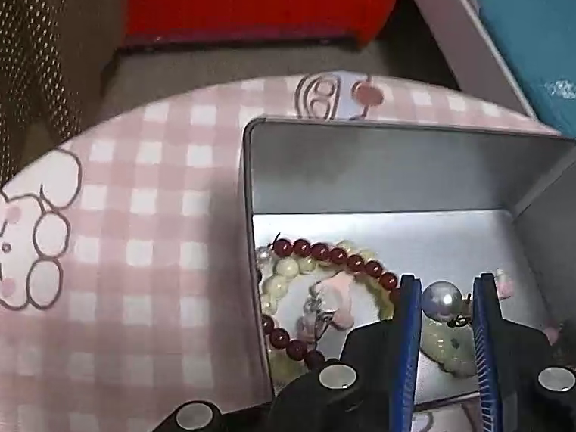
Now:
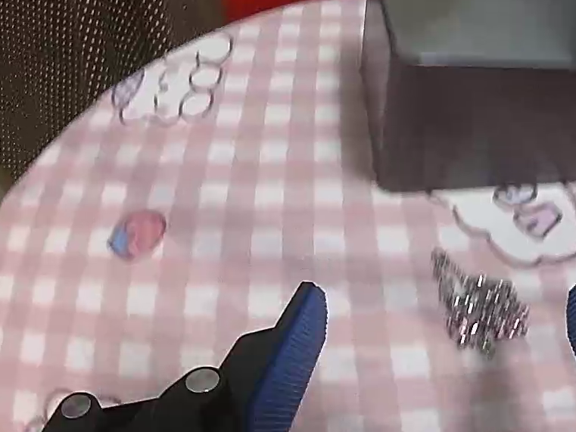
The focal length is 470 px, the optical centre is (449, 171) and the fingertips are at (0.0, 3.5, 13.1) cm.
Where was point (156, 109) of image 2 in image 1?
[0, 285]
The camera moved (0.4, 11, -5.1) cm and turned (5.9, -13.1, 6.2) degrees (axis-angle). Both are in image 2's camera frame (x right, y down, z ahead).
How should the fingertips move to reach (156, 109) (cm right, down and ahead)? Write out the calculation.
Match in image 1: (0, 285)
Lens distortion: too large to triangulate
Depth by eye ~ 20.2 cm
Right of the camera ~ -14.8 cm
Down from the camera ~ -3.1 cm
From the fingertips = (right, down, depth) - fingertips = (-14.8, -3.1, 20.2) - (0.0, 3.5, 13.1) = (-14.8, -6.6, 7.1) cm
Between the fingers? no
